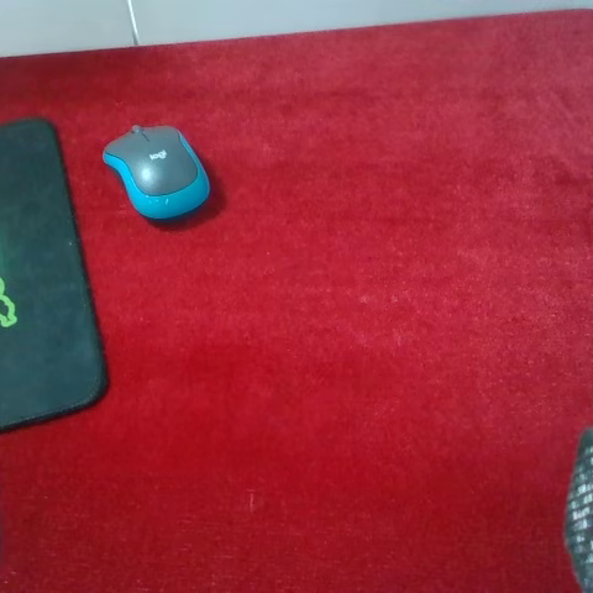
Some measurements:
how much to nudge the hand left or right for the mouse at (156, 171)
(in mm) 52mm to the left, approximately.
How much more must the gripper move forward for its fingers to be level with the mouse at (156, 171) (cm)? The mouse at (156, 171) is 34.8cm ahead.
